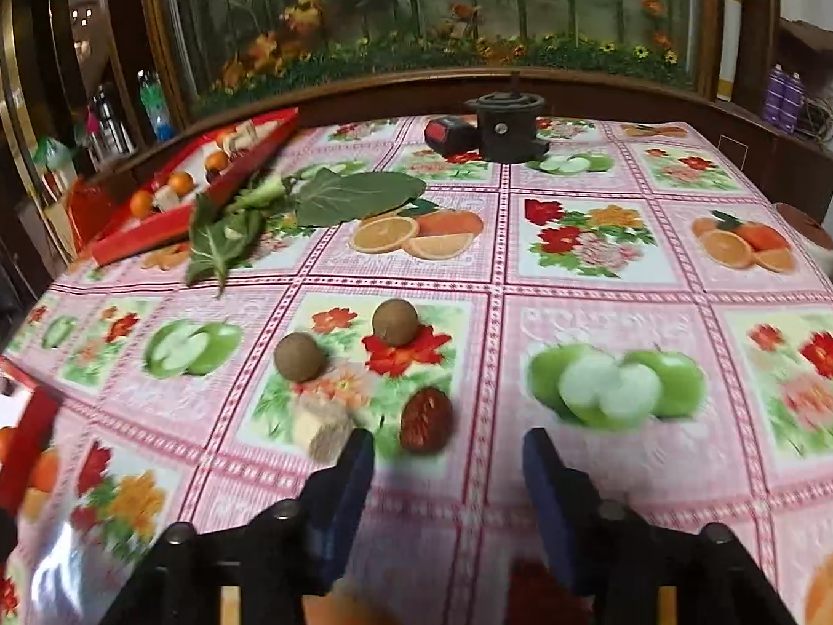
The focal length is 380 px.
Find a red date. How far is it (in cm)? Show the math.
Pixel: (426, 419)
Edges: (422, 455), (431, 386)
Apparent span = sqrt((431 - 422)^2 + (455 - 386)^2) = 70 px
Real span: about 2.7 cm
Depth = focal length * real span / apparent span = 380 * 2.7 / 70 = 14.7 cm
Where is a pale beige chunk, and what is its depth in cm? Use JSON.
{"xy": [323, 424], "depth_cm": 13.2}
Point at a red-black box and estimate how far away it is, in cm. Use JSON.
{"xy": [448, 137], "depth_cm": 33.1}
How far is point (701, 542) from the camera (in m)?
0.061
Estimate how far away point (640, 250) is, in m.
0.218
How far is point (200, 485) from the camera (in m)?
0.136
